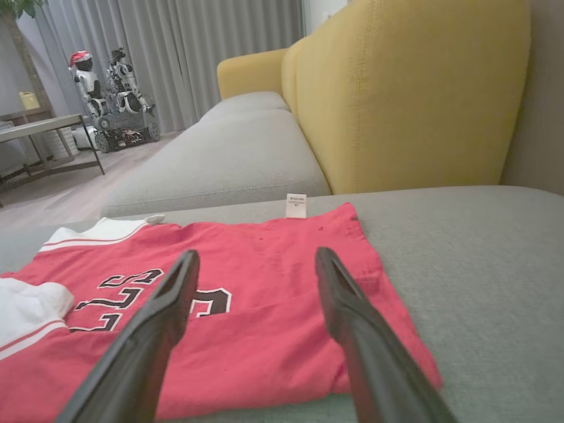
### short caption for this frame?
Gripper over clothing on a sofa

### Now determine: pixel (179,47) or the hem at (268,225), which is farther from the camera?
pixel (179,47)

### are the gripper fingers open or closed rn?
Open

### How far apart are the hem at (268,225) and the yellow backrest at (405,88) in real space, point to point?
roughly 0.35 m

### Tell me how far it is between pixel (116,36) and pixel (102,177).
roughly 2.10 m

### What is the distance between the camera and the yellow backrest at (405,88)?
roughly 0.51 m

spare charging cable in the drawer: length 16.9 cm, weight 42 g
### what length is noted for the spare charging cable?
16.9 cm

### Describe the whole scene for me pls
A red and white garment with dark lettering lies on a grey sofa with yellow back cushions, between two dark gripper fingers. In the background there are grey curtains, a table and some black and white robots, one with a red and white hat. Part of a plant shows at the top left.

